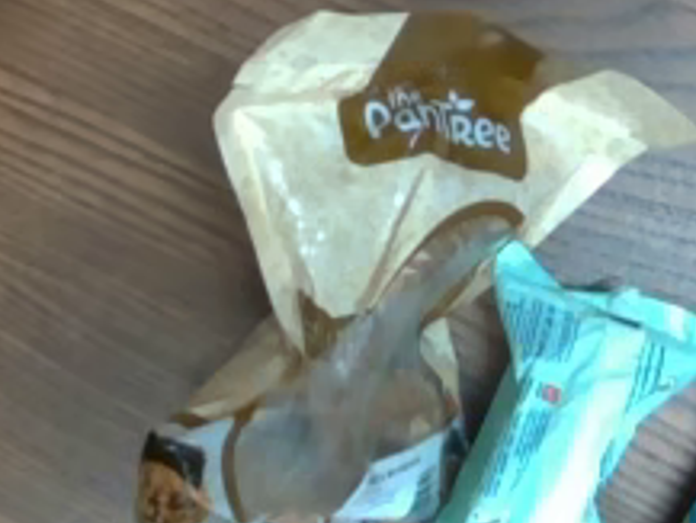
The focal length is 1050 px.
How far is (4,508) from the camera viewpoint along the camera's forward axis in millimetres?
408

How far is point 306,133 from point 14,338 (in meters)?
0.172

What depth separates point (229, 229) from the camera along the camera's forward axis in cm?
39.4

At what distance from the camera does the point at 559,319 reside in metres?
0.347

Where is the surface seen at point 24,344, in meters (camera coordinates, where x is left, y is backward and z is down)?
(0.128, -0.404, 0.033)

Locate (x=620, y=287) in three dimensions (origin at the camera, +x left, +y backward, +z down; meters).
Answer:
(-0.097, -0.383, 0.009)

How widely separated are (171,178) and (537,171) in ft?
0.454

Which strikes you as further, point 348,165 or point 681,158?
point 681,158

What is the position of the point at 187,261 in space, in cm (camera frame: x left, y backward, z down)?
(6.2, -39.6, 0.0)

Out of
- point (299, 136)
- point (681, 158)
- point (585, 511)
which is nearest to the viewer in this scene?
point (299, 136)

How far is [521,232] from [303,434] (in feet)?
0.338

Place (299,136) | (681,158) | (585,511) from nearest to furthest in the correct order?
(299,136), (585,511), (681,158)

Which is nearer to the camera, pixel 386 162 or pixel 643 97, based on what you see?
pixel 386 162

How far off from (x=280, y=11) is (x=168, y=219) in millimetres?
90

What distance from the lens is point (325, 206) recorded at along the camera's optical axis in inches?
12.03

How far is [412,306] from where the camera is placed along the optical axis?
0.324 meters

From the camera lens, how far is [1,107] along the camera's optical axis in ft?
1.310

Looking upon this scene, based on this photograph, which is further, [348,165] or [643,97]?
[643,97]

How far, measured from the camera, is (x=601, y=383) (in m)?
0.337

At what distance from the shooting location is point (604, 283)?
1.259 feet

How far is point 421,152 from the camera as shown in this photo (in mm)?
314

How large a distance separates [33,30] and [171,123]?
67 mm
